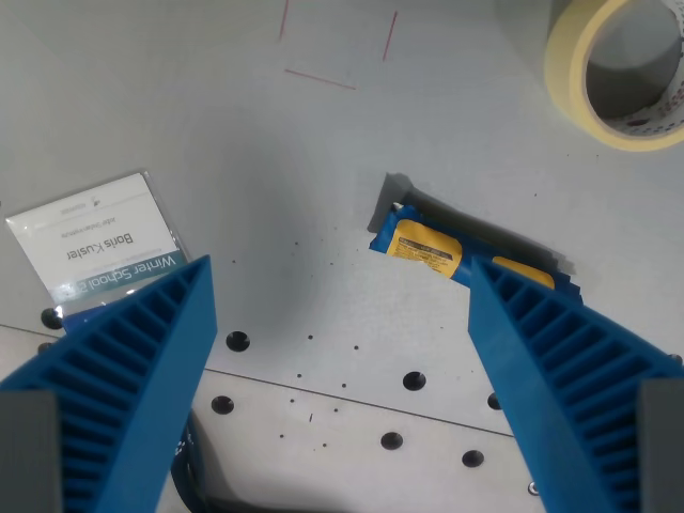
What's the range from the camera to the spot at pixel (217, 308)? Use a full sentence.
The spot at pixel (217, 308) appears at a camera distance of 479mm.
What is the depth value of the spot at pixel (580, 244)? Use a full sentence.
The scene depth at the spot at pixel (580, 244) is 459mm.
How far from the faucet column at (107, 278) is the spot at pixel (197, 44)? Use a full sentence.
No faucet column in view, so I can't say.
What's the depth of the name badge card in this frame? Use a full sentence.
The picture puts the name badge card at a depth of 453mm.
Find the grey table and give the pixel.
(322, 160)
